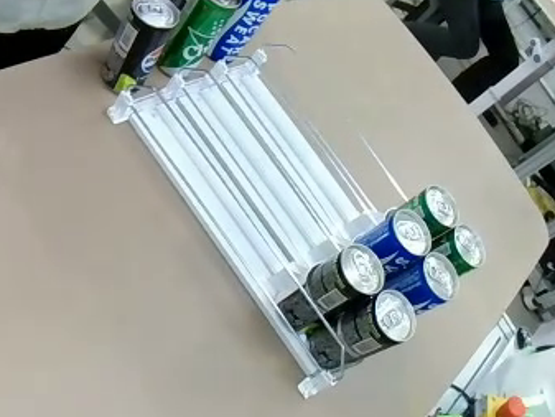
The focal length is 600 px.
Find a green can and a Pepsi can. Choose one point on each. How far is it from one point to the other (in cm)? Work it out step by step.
Green can: at (461, 246), depth ≈ 61.1 cm
Pepsi can: at (401, 238), depth ≈ 56.9 cm
Gap across the image ≈ 8.5 cm
Depth gap = 61.1 - 56.9 = 4.2 cm
Straight-line distance = √(gap across the image² + depth gap²) = √(8.5² + 4.2²) = 9.5 cm
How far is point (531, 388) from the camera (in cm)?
92.5
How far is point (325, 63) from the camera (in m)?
0.869
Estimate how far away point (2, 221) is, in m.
0.535
